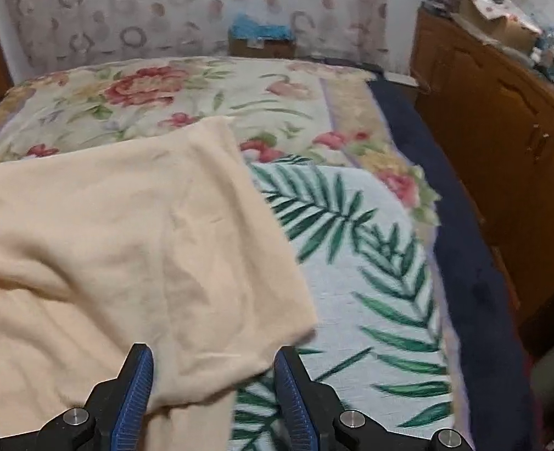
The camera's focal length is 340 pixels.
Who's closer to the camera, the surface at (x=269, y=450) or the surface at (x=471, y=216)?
surface at (x=269, y=450)
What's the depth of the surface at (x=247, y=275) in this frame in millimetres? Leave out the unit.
145
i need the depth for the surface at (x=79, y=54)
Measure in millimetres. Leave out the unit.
1577
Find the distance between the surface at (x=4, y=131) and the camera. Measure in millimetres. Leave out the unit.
741
